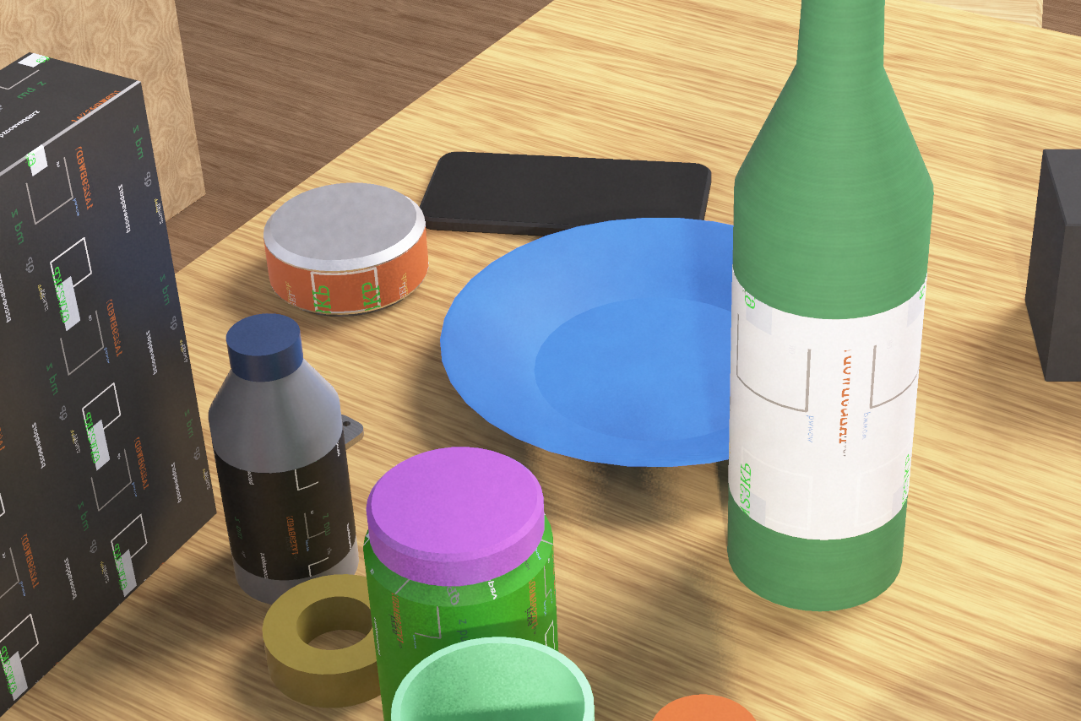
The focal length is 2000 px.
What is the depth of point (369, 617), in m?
0.836
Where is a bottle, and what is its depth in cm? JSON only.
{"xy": [280, 462], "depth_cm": 81.7}
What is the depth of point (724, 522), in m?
0.896
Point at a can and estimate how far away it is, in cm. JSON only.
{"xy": [346, 249], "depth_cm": 102.8}
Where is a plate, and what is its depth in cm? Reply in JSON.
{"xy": [603, 342], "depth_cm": 100.5}
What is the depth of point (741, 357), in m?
0.798
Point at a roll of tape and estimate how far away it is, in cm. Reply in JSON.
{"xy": [317, 666], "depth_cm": 80.5}
